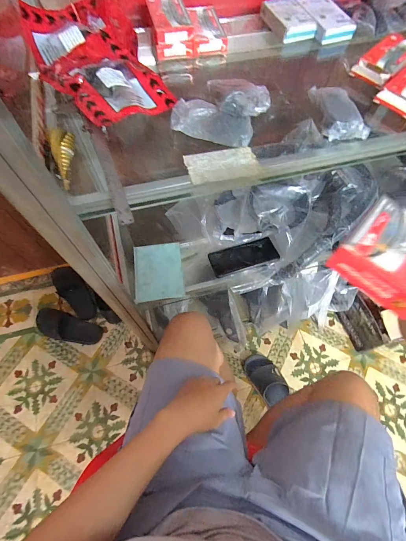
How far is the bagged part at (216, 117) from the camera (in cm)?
35.1
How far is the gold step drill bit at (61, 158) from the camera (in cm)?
32.1
